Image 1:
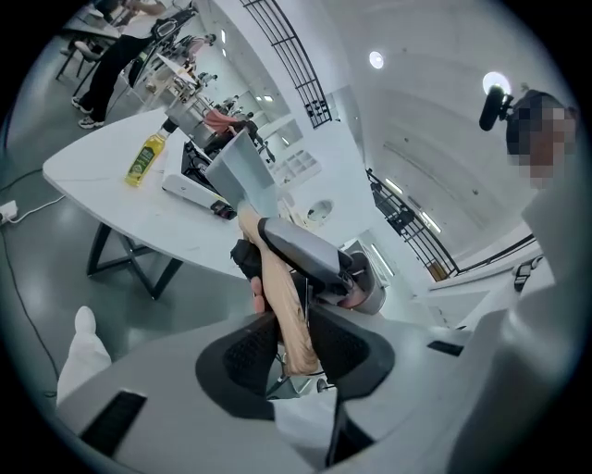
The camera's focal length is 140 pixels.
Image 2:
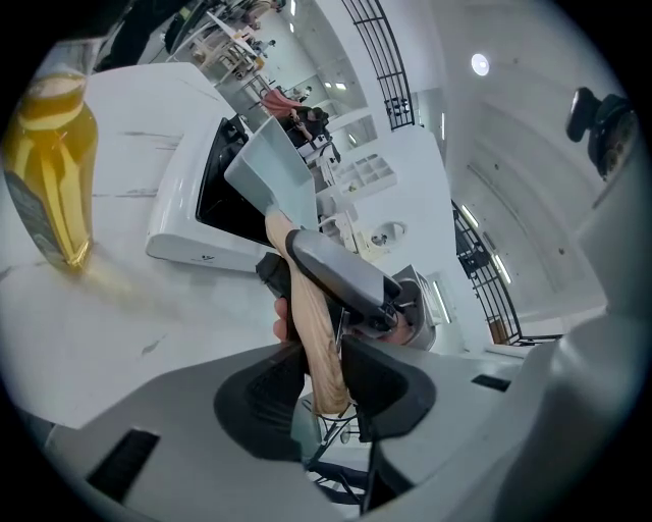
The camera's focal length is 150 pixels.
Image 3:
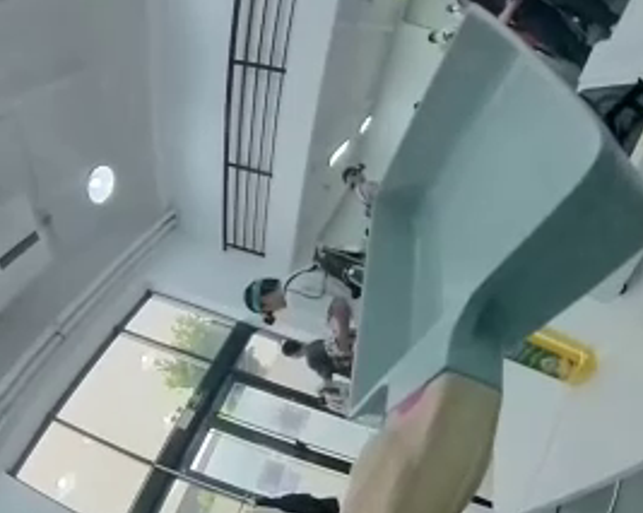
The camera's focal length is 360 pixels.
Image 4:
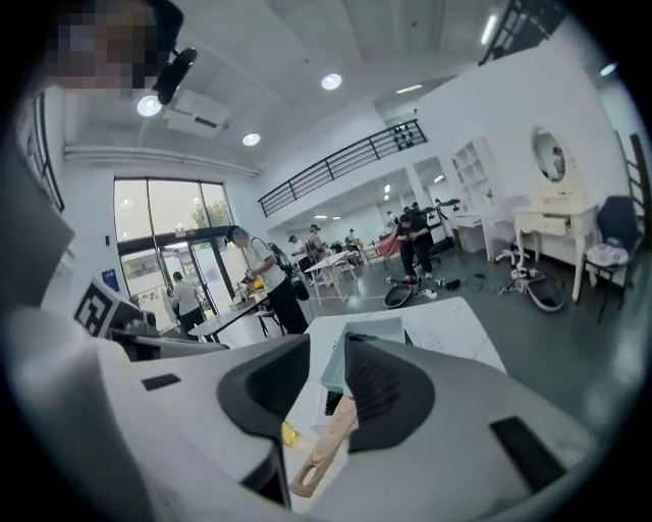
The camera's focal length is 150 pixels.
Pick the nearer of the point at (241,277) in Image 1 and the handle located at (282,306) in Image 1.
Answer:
The handle located at (282,306) in Image 1.
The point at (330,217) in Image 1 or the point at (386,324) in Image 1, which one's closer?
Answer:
The point at (386,324) in Image 1.
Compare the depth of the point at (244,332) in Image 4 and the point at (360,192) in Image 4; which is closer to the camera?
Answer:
The point at (244,332) in Image 4.
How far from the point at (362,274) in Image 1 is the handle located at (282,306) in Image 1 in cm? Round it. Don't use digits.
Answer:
Eleven centimetres.
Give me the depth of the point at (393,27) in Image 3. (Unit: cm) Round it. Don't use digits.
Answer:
Five hundred fourteen centimetres.
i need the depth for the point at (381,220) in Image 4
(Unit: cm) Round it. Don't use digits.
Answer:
Five hundred fifteen centimetres.
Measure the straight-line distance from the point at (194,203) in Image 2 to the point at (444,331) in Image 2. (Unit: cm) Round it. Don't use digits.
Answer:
Four hundred eighty-two centimetres.
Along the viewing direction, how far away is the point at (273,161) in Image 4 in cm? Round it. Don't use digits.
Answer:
Five hundred centimetres.
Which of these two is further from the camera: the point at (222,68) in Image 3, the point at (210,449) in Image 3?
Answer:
The point at (222,68) in Image 3.
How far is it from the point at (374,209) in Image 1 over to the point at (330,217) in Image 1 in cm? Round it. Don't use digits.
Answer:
Eighty-five centimetres.
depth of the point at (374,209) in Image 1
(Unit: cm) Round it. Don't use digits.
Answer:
Two hundred forty centimetres.
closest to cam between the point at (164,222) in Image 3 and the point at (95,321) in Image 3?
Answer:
The point at (95,321) in Image 3.
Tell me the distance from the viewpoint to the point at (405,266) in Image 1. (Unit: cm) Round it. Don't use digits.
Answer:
Three hundred thirty-four centimetres.
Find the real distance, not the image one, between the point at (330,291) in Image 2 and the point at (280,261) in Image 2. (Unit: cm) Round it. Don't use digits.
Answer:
Five centimetres.
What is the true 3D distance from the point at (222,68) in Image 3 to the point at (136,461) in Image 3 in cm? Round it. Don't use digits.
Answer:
Five hundred eighteen centimetres.
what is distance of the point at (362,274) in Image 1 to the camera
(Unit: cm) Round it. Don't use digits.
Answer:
Sixteen centimetres.
